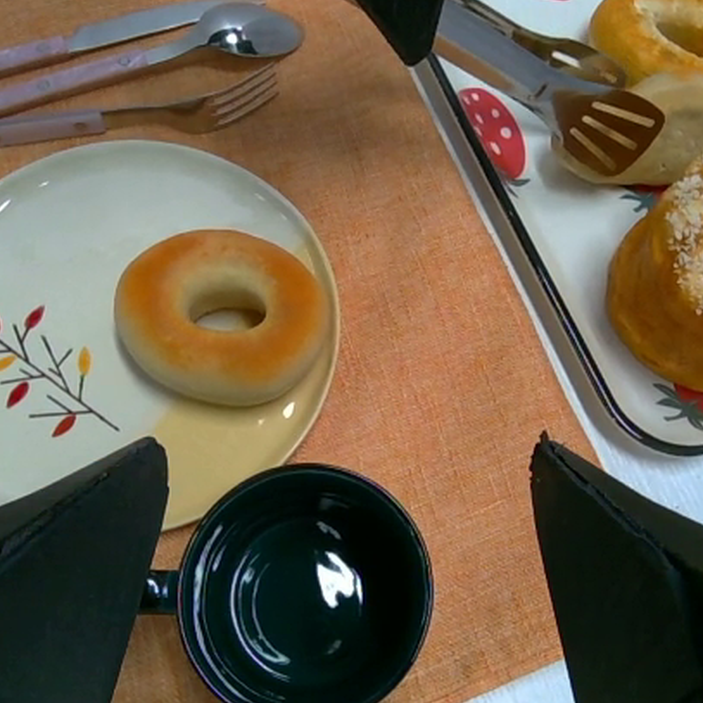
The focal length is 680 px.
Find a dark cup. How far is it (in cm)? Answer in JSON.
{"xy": [304, 593], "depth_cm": 30.1}
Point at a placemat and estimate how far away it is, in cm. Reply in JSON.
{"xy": [429, 356], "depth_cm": 34.7}
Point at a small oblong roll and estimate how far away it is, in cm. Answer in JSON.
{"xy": [696, 116], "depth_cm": 37.1}
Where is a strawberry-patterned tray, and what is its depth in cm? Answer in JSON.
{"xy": [558, 216], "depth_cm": 39.6}
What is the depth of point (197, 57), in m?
0.395
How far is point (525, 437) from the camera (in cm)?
33.2
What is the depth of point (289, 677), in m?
0.289
